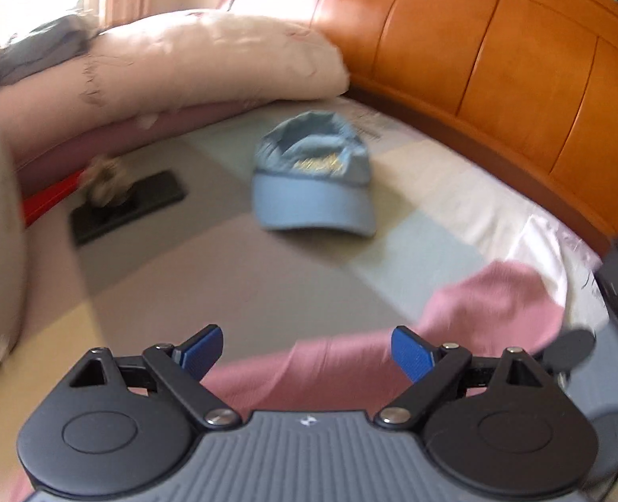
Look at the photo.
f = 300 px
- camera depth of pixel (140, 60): 32.0 cm
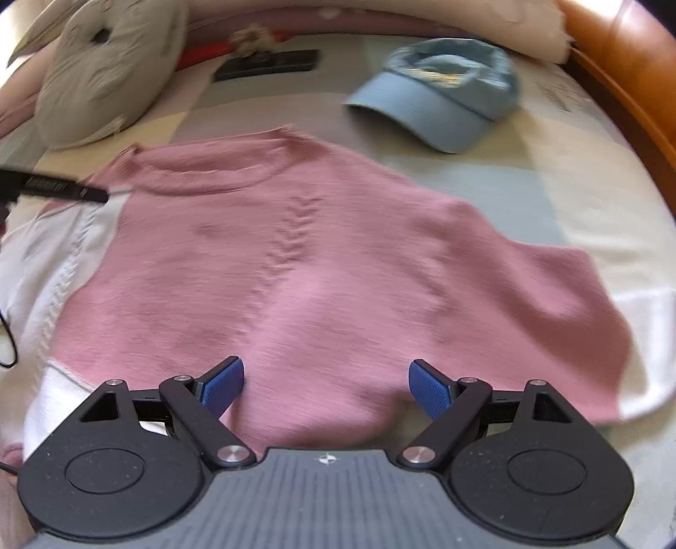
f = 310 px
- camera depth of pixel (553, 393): 7.5 cm
